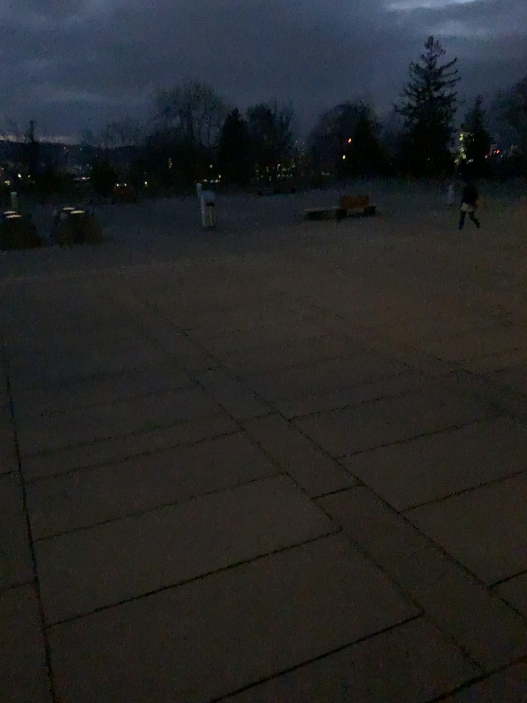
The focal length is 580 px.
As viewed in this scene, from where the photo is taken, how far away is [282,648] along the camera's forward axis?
2.63 m

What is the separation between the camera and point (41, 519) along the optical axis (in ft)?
11.8

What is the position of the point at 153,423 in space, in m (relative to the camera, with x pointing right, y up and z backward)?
(-0.91, -0.66, -4.90)

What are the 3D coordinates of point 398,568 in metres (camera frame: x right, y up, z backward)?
(0.72, -1.19, -3.10)

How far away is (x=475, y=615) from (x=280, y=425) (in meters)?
2.27

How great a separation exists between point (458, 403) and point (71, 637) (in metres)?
3.47

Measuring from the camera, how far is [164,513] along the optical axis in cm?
363

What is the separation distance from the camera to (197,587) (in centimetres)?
300

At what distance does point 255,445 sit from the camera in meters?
4.49

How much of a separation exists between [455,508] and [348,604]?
3.57ft

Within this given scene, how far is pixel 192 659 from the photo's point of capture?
260 cm

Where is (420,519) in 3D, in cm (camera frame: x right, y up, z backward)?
(94, -105, -350)

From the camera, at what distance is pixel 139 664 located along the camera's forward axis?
2.57 meters

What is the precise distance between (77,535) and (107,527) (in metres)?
0.18

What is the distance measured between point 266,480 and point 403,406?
61.3 inches

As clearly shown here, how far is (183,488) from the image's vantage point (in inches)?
154

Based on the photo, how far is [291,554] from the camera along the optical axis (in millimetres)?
3227
